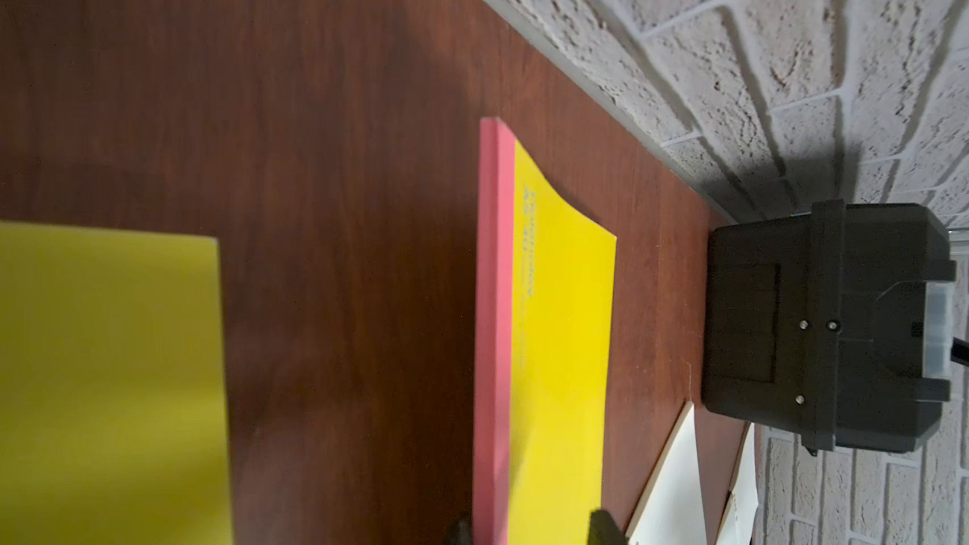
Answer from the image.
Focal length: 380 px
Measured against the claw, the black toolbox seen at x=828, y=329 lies right.
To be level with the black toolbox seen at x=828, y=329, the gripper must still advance 224 millimeters.
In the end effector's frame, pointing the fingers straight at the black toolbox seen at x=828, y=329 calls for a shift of 252 millimeters right and 78 millimeters down.
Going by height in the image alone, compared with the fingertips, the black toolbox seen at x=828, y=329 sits higher.
